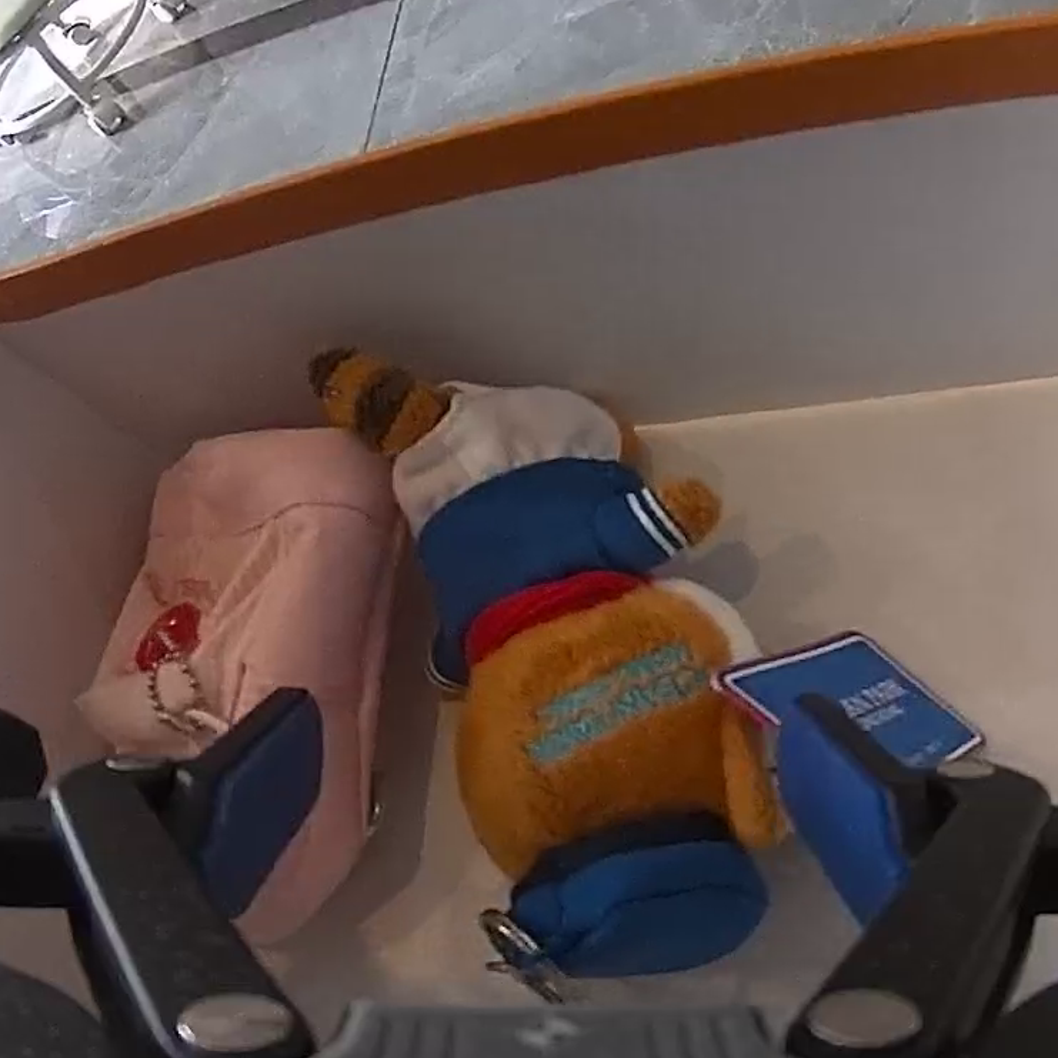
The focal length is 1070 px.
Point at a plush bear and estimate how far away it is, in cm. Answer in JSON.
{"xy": [614, 783], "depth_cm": 18.0}
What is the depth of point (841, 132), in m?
0.17
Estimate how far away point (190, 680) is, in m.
0.22
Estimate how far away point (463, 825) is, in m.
0.23
